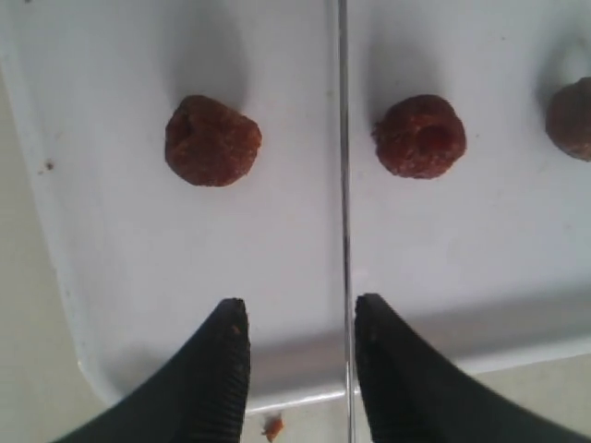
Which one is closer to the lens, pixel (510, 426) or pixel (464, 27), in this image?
Looks like pixel (510, 426).
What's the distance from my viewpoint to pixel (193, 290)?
I'd estimate 16.2 cm.
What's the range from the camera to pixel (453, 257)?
It's roughly 15.8 cm from the lens.
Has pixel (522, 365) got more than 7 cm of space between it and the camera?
Yes.
